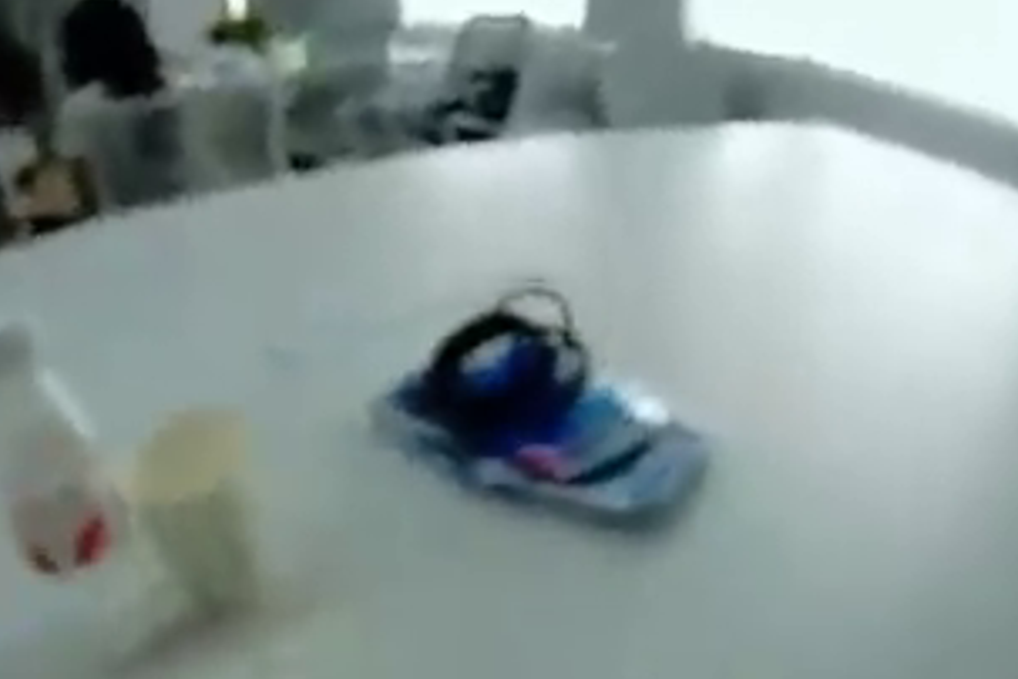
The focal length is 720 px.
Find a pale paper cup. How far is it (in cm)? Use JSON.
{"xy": [206, 552], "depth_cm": 31.8}
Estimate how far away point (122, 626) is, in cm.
33.7
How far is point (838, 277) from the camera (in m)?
0.72
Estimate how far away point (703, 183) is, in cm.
106.0
